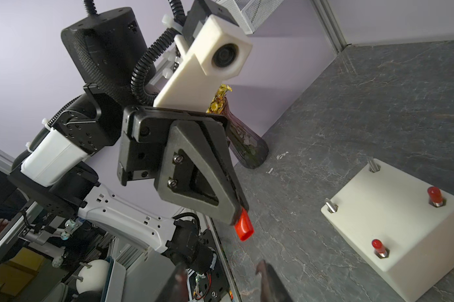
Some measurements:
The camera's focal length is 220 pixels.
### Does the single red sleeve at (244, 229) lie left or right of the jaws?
Right.

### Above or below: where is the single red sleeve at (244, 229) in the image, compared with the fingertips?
Above.

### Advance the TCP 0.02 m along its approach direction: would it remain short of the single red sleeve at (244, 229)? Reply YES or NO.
YES.

